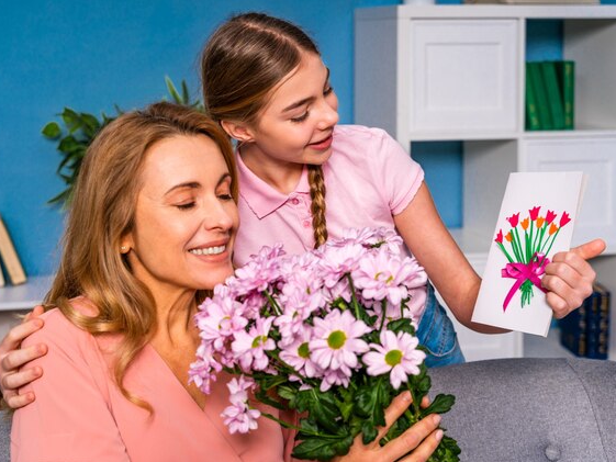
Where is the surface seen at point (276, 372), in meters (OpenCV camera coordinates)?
(-0.04, 0.19, 1.31)

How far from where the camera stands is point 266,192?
2114 mm

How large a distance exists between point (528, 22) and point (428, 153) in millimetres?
707

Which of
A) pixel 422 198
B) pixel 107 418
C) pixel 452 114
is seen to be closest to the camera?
pixel 107 418

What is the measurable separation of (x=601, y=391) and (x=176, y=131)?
0.97m

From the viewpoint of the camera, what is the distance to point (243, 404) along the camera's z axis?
52.5 inches

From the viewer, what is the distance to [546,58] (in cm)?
409

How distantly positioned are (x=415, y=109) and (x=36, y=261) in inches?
60.7

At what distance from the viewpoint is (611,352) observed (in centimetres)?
390

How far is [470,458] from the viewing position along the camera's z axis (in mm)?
1918

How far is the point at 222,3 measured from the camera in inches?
150

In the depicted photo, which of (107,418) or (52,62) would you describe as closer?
(107,418)

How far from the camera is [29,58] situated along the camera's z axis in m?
3.69

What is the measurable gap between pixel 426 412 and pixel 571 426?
2.18ft

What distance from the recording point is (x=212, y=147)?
177 cm

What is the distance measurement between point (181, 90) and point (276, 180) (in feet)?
5.79

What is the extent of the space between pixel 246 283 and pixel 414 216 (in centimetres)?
87

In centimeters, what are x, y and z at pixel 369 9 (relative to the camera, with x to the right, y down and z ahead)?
(23, -83, 373)

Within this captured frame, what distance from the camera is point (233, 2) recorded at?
380 centimetres

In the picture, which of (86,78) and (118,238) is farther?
(86,78)

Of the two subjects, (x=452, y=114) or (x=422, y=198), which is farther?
(x=452, y=114)

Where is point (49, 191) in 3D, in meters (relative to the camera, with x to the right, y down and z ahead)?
(-0.98, -0.15, 3.76)

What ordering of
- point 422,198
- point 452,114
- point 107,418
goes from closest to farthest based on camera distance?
point 107,418, point 422,198, point 452,114
